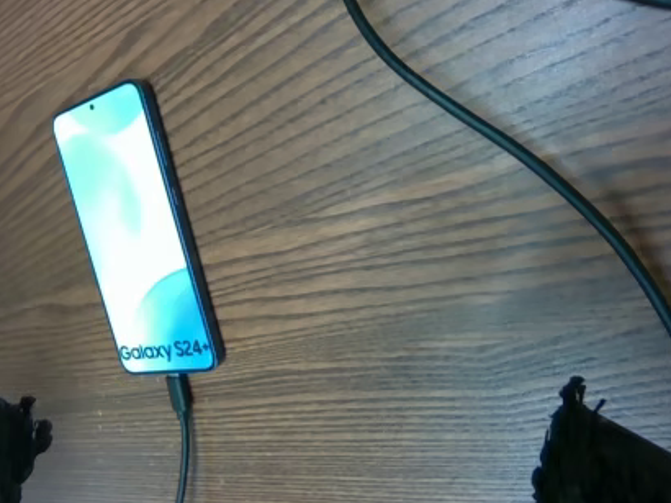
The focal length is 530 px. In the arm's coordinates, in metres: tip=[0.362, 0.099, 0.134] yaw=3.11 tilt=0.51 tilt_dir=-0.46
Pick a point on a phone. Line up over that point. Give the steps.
Phone: at (113, 151)
Where the gripper would land: (450, 250)
Gap right in the image ≈ -0.178 m
Gap up in the image ≈ 0.034 m
Image right, in the arm's axes = (cos(yaw), sin(yaw)) = (cos(3.11), sin(3.11)) = (-1.000, 0.032)
Image up, in the arm's axes = (-sin(yaw), cos(yaw)) = (-0.032, -1.000)
Move = gap right × image right + gap up × image up = -0.178 × (-1.000, 0.032) + 0.034 × (-0.032, -1.000) = (0.177, -0.040) m
Goal = tip + move = (0.362, 0.099) + (0.177, -0.040) = (0.539, 0.059) m
Distance to move = √(0.177² + (-0.040)²) = 0.181 m
Lined up to begin with (within 0.02 m)? 0.181 ≥ 0.02, so no
